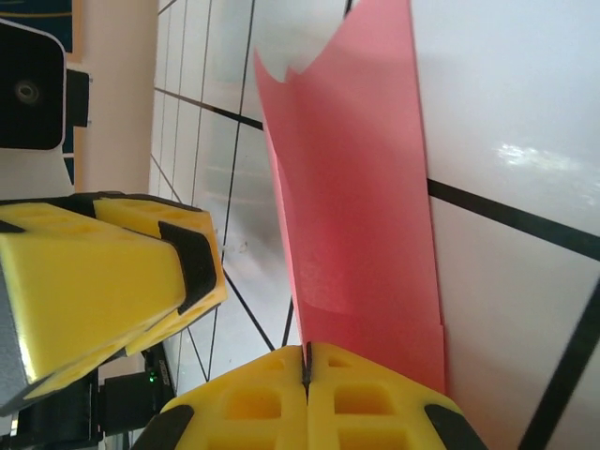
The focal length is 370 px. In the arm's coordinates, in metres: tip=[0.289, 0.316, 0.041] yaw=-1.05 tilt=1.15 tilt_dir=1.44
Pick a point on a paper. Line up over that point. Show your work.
Paper: pixel (360, 216)
Where the gripper would land: (392, 353)
Gap right in the image ≈ -0.010 m
Gap up in the image ≈ 0.041 m
Image right, in the arm's axes = (cos(yaw), sin(yaw)) = (cos(-1.05), sin(-1.05)) = (0.498, -0.867)
Image up, in the arm's axes = (-sin(yaw), cos(yaw)) = (0.867, 0.498)
Move = gap right × image right + gap up × image up = -0.010 × (0.498, -0.867) + 0.041 × (0.867, 0.498) = (0.031, 0.029) m
New position = tip + move = (0.289, 0.316) + (0.031, 0.029) = (0.320, 0.345) m
Distance to move = √(0.031² + 0.029²) = 0.042 m
Lined up before moving (within 0.02 m)? 0.042 ≥ 0.02, so no
